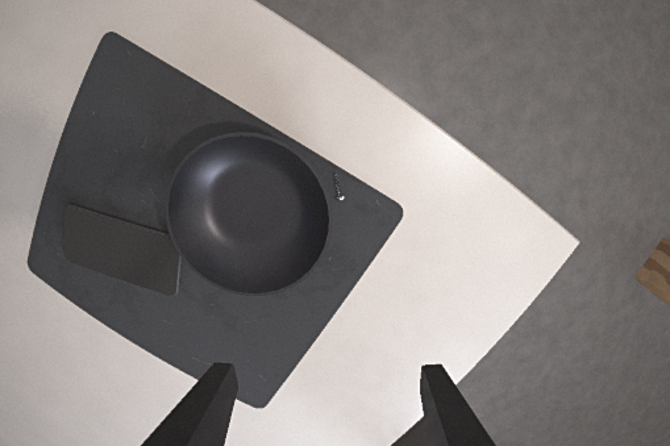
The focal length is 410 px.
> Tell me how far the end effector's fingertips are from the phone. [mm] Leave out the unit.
325
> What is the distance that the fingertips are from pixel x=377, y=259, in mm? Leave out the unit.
258
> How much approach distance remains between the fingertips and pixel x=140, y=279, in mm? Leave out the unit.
231
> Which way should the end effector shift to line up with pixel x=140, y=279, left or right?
left
